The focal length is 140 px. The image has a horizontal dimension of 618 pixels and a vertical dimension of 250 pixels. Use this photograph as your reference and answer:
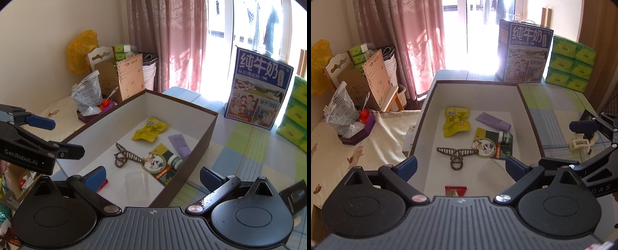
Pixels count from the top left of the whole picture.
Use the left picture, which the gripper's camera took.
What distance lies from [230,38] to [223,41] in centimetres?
7.4

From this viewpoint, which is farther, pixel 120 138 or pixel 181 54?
pixel 181 54

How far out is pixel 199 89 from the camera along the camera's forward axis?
1361mm

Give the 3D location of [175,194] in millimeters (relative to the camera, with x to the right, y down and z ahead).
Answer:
(52, 135, 285)

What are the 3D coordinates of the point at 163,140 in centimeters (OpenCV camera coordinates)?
(4.1, 2.7, 43.3)

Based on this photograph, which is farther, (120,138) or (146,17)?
(146,17)

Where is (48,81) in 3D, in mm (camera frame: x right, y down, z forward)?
(-1070, -529, 1170)

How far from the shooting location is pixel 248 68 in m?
0.356

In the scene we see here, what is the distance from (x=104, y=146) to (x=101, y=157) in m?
0.033

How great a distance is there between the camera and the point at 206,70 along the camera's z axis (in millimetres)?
1208

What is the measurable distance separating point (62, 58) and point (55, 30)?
0.333 metres

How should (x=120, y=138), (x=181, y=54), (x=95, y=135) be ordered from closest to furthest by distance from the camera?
(x=95, y=135) < (x=120, y=138) < (x=181, y=54)

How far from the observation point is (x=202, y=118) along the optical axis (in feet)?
1.267

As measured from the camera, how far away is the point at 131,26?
4.432 ft

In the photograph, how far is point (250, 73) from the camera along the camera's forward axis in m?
0.362

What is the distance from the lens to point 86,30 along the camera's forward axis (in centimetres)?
119.9

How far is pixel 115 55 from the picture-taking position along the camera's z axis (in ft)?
4.209

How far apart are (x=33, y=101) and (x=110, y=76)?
0.911 meters

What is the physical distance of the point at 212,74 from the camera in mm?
1202

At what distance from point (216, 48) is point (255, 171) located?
1.168 metres

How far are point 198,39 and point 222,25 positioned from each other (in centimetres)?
28.7

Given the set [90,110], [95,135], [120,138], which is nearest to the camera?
[95,135]
